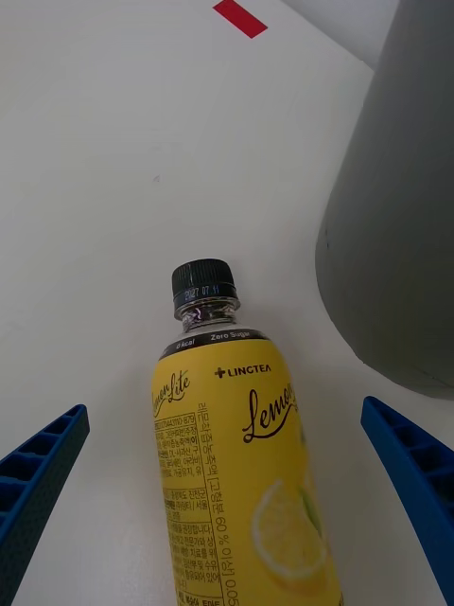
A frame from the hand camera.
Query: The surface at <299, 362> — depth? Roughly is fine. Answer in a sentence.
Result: The distance between the lens and the surface at <299, 362> is 0.21 meters.
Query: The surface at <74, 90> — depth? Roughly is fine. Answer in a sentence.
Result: The distance between the lens and the surface at <74, 90> is 0.26 meters.
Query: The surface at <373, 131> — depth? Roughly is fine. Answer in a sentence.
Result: The distance between the lens and the surface at <373, 131> is 0.12 meters.
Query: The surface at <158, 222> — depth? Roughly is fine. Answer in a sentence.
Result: The distance between the lens and the surface at <158, 222> is 0.23 meters.
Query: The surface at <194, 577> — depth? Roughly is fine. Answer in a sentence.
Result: The distance between the lens and the surface at <194, 577> is 0.13 meters.
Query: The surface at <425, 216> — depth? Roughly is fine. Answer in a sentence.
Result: The distance between the lens and the surface at <425, 216> is 0.10 meters.
